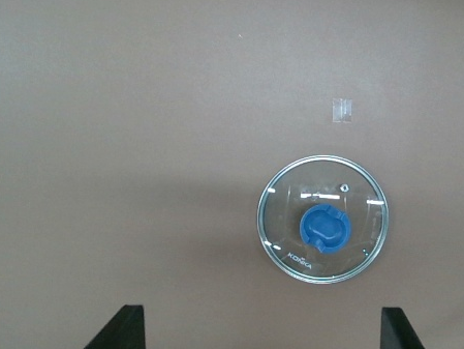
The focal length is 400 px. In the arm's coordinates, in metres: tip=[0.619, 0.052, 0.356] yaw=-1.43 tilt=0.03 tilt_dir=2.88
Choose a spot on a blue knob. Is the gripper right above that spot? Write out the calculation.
Blue knob: at (323, 223)
Going straight down, the gripper lands at: (285, 177)
Gap right in the picture ≈ 0.047 m
Gap up in the picture ≈ -0.047 m
Picture right, in the arm's axes = (cos(yaw), sin(yaw)) = (cos(-1.43), sin(-1.43)) = (0.140, -0.990)
Picture up, in the arm's axes = (-sin(yaw), cos(yaw)) = (0.990, 0.140)
Move = gap right × picture right + gap up × picture up = 0.047 × (0.140, -0.990) + (-0.047) × (0.990, 0.140) = (-0.040, -0.053) m
Goal = tip + move = (0.619, 0.052) + (-0.040, -0.053) = (0.579, -0.001) m
Distance to move = √((-0.040)² + (-0.053)²) = 0.066 m
Lined up (within 0.02 m)? 0.066 ≥ 0.02, so no
